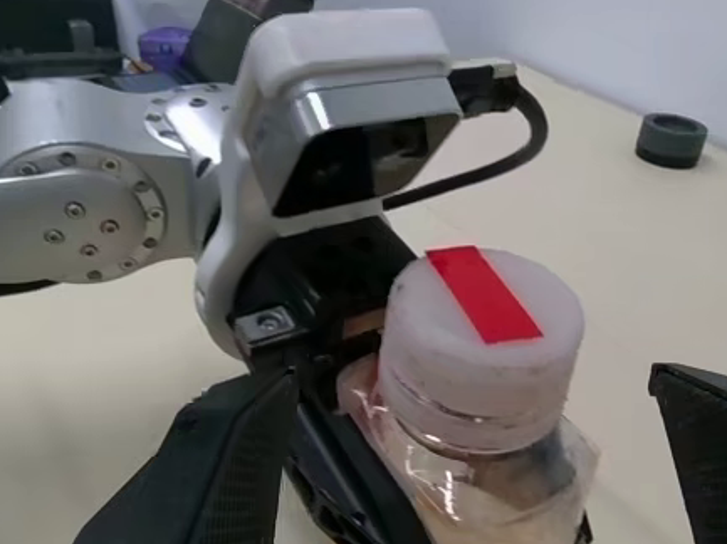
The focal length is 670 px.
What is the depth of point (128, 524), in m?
0.063
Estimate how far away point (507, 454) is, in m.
0.138
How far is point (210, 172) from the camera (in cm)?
21.4
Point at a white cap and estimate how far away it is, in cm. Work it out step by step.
Pixel: (462, 390)
Edges: (384, 326), (571, 373)
Apparent size = sqrt((571 - 384)^2 + (373 - 326)^2) = 193 px
Actual size ≈ 3.9 cm
Depth = focal length * actual size / apparent size = 670 * 3.9 / 193 = 13.5 cm
